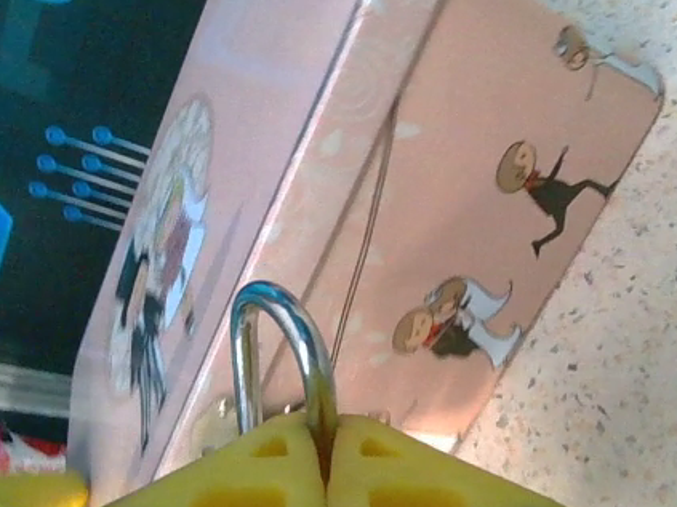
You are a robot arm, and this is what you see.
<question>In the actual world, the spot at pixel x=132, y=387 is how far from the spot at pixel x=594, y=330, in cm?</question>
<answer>Straight line: 14.3 cm.</answer>
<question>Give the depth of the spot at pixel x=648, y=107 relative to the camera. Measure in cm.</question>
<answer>Looks like 15.7 cm.</answer>
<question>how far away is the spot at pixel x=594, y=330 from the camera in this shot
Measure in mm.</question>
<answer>158 mm or so.</answer>
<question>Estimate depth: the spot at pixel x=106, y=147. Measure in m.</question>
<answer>Approximately 0.595 m.</answer>
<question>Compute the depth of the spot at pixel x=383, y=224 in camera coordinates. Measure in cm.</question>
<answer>14.3 cm or so.</answer>
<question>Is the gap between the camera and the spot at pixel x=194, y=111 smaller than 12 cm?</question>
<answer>no</answer>
